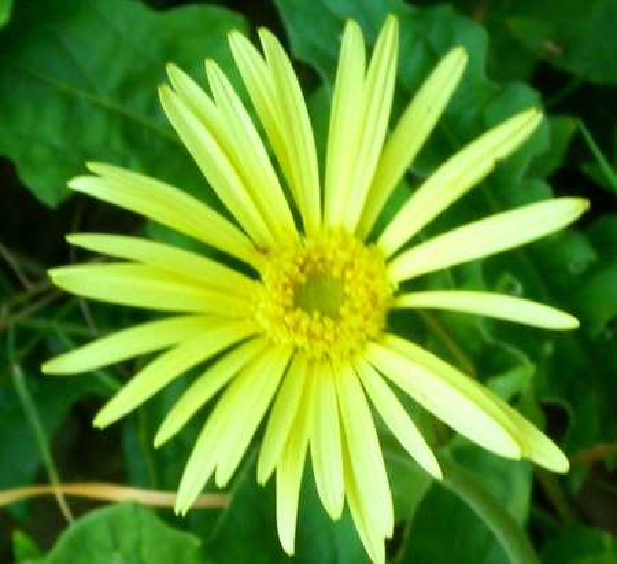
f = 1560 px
the yellow disc floret located at <324, 295> range from camera: 17 cm.
the thin stem located at <36, 428> distance from lens: 20 cm.
the yellow-green petal located at <372, 120> span: 2 cm.
the yellow disc floret located at <324, 295>–the yellow-green petal located at <372, 120> distance: 2 cm.
